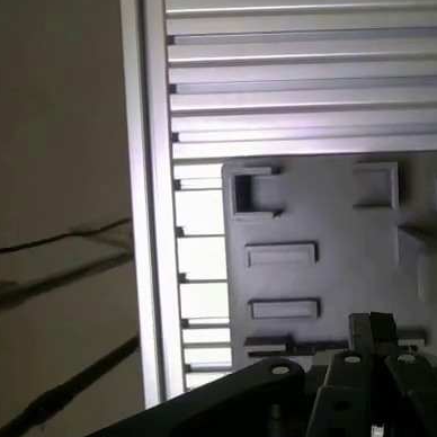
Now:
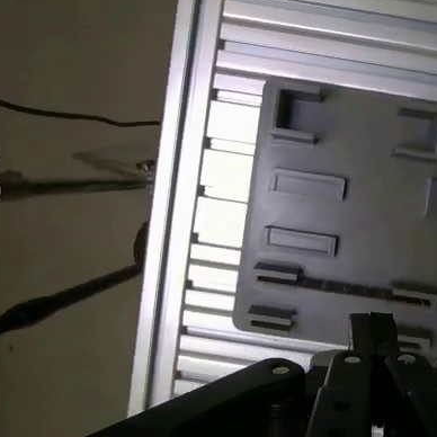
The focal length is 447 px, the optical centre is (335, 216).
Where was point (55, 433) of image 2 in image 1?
out of view
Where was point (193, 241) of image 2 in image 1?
[183, 327]
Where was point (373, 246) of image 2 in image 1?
[354, 300]
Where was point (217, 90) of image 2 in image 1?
[179, 180]
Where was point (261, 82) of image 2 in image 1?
[219, 165]
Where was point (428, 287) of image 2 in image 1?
[413, 331]
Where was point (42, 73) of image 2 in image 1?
[26, 158]
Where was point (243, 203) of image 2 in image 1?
[224, 281]
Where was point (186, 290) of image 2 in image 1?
[185, 374]
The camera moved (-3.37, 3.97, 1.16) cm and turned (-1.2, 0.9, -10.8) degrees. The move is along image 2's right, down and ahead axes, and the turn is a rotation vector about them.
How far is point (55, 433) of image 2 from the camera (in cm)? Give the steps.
Same point in image 1: out of view, so can't triangulate
Estimated depth ≈ 120.8 cm
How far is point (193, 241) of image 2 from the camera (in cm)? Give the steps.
Same point in image 1: (183, 327)
Lens distortion: small
Corrected for the turn = (183, 327) rotated by (1.2, -0.9, 10.8) degrees = (159, 287)
Shift in y = 287 - 241 = 46 px
Pixels from centre = 287 - 216 = 71 px
Depth = (focal length * move down - pixels from centre * move ahead) / shift = (447 * 3.97 - 71 * 1.16) / 46 = (1774.59 - 82.36) / 46 = 1692.23 / 46 = 36.8 cm
